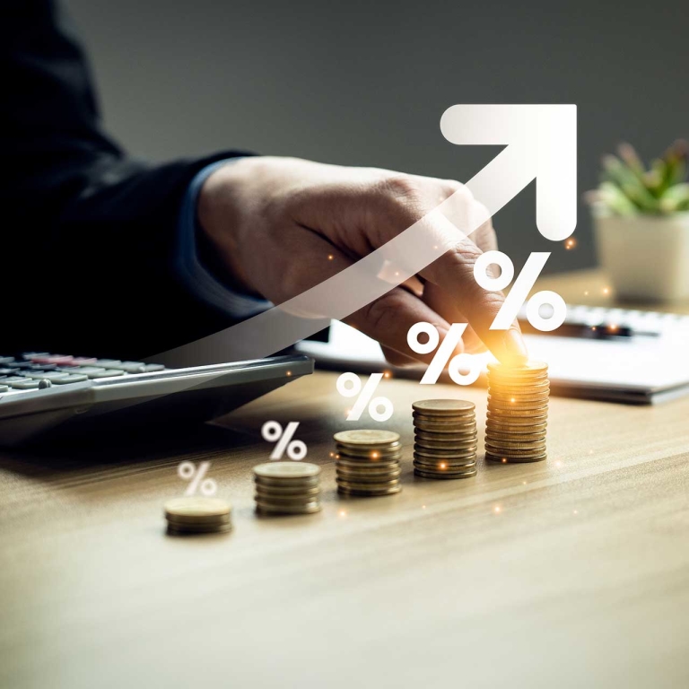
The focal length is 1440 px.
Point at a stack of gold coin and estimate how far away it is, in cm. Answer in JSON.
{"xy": [517, 413], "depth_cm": 51.9}
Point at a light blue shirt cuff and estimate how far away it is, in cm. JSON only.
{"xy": [196, 267], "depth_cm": 67.5}
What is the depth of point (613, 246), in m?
0.948
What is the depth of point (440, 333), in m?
0.579
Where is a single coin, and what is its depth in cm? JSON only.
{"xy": [366, 437], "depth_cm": 49.1}
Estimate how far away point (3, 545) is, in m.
0.438
